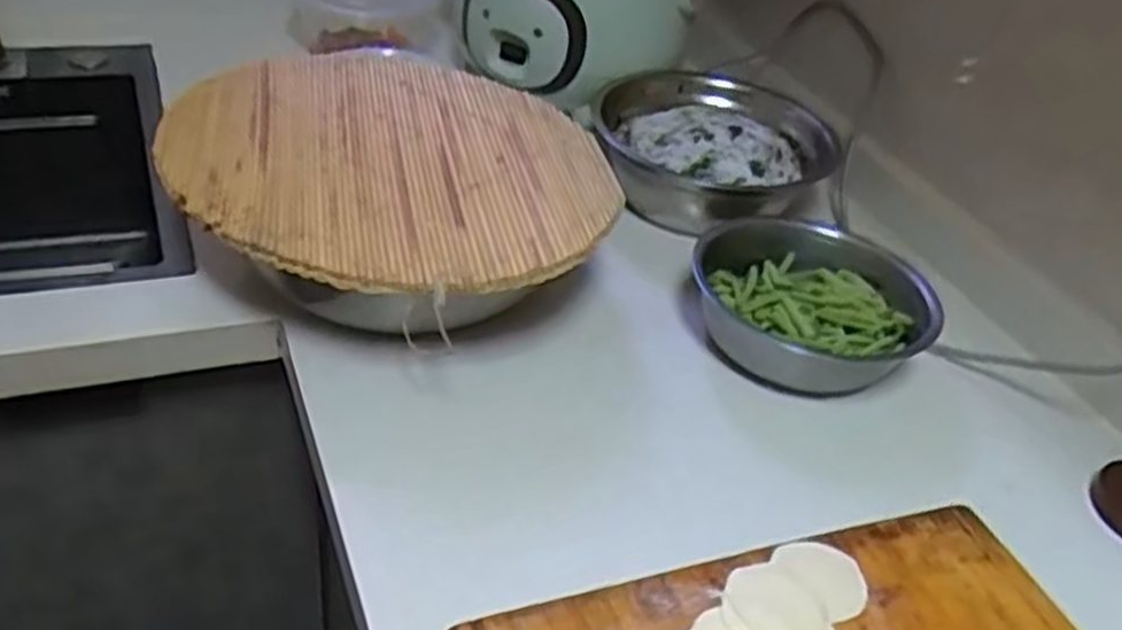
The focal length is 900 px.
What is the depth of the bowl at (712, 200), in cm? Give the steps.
Opposite edges: (598, 142), (842, 142)
True size ≈ 23.6 cm
Size in the image = 842 − 598 = 244 px
Depth = focal length × true size / size in the image = 900 × 23.6 / 244 = 87.0 cm
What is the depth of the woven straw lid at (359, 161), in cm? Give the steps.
Opposite edges: (154, 164), (621, 185)
True size ≈ 35.7 cm
Size in the image = √((621 − 154)² + (185 − 164)²) = 467 px
Depth = focal length × true size / size in the image = 900 × 35.7 / 467 = 68.8 cm
